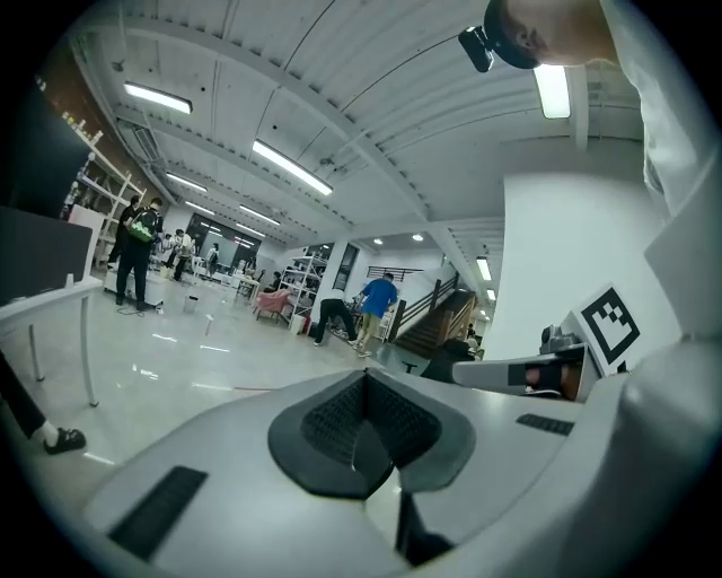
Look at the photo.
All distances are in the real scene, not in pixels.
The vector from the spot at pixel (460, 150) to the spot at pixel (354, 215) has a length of 8.2 ft.
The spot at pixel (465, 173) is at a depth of 5.2 ft.
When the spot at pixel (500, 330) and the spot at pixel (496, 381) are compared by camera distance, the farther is the spot at pixel (500, 330).
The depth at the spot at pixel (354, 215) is 11.6 ft.
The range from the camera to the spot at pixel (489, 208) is 6.4 ft.
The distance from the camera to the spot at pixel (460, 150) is 4.4 ft.
